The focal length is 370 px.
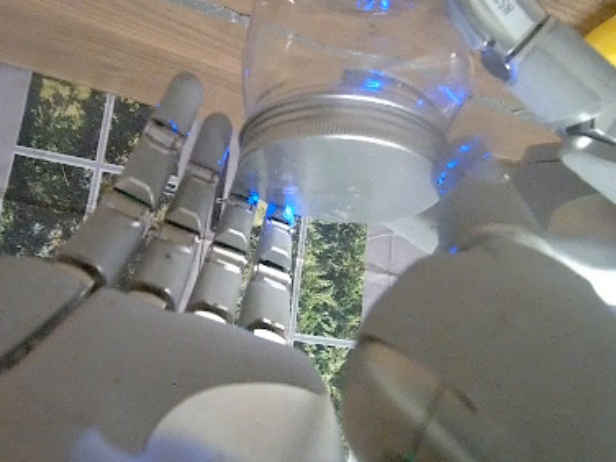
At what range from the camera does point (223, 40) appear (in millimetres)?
327

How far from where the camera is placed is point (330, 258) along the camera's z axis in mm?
632

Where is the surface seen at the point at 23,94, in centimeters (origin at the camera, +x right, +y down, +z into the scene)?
(-41.7, -18.6, 48.6)

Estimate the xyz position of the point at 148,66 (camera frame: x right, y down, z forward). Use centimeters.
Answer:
(-17.9, -17.0, 38.7)

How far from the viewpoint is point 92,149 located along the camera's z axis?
1.685 ft

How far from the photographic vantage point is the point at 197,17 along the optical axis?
1.005ft

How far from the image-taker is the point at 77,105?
51.1cm

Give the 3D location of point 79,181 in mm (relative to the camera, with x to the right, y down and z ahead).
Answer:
(-339, -68, 502)

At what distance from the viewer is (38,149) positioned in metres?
0.487

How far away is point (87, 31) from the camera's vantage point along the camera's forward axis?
0.346 metres

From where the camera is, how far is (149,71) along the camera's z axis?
0.396 meters

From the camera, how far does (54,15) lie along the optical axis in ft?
1.088

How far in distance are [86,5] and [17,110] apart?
278 millimetres
